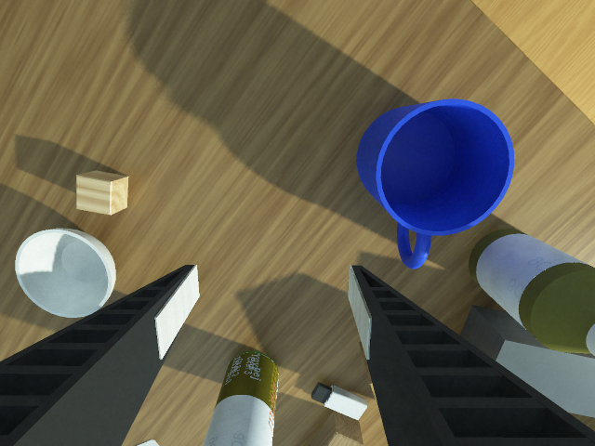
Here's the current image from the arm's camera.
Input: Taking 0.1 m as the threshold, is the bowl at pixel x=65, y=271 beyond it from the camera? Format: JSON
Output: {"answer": true}
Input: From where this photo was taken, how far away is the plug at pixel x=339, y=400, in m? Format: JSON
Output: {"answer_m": 0.349}
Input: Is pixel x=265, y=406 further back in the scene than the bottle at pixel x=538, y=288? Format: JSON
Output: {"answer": true}
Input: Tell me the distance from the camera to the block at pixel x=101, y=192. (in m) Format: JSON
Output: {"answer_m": 0.277}
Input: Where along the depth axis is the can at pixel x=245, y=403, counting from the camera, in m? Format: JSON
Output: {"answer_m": 0.280}
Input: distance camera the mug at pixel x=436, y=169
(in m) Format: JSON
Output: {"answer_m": 0.290}
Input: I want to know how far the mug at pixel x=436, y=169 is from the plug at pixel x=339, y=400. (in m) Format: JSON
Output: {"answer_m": 0.244}
